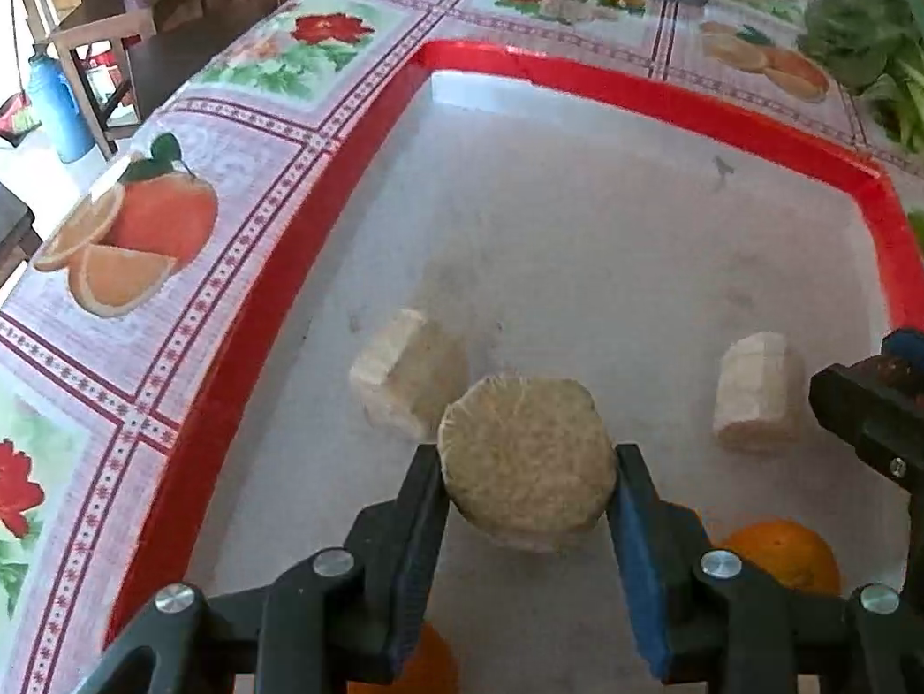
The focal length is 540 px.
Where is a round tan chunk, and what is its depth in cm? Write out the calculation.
Pixel: (525, 446)
Edge pixels: (442, 462), (614, 462)
Apparent size = 614 − 442 = 172 px
Real size ≈ 3.3 cm
Distance = focal length × real size ÷ apparent size = 540 × 3.3 ÷ 172 = 10.4 cm
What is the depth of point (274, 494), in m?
0.13
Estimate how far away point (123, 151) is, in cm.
17.8
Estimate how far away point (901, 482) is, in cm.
9.8
